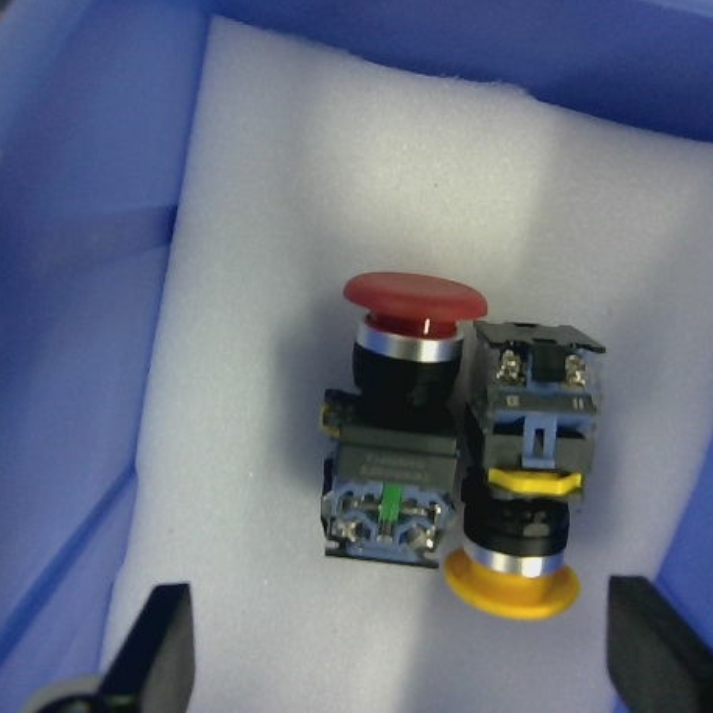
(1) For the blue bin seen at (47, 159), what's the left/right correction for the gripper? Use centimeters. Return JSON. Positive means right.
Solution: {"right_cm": -6.0}
